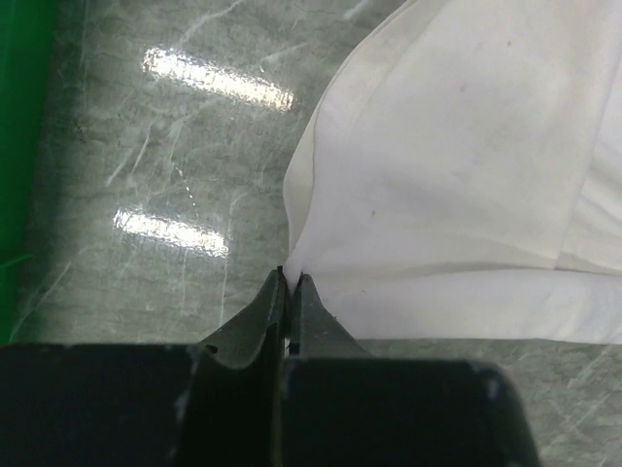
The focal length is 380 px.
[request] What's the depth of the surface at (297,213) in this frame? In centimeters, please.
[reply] 20.9cm
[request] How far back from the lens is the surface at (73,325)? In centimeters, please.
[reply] 21.7cm
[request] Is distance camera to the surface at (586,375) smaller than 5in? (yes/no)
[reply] No
